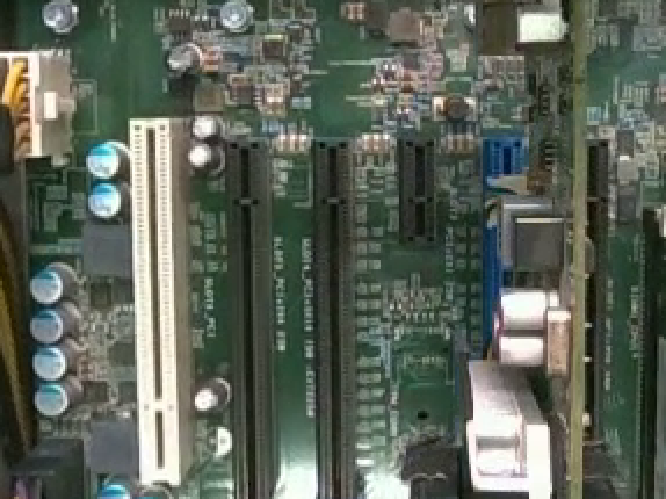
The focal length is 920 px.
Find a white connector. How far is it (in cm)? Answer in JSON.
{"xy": [49, 70], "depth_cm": 20.4}
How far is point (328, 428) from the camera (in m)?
0.224
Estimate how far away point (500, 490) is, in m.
0.122
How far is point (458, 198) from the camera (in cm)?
22.5
